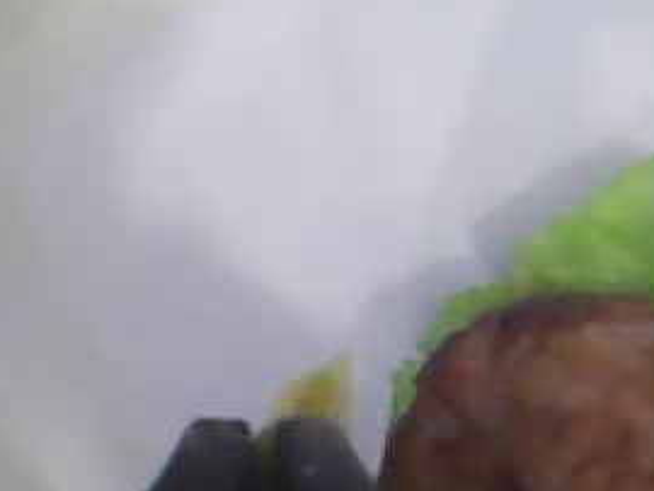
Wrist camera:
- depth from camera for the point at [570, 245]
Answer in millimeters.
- About 210 mm.
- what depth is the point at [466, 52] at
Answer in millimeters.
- Maybe 242 mm.
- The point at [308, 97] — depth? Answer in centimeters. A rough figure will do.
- Close to 25 cm.
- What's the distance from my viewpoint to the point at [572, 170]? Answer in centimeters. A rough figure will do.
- Roughly 23 cm from the viewpoint.
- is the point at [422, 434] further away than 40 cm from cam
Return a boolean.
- False
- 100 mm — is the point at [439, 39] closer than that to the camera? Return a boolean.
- False
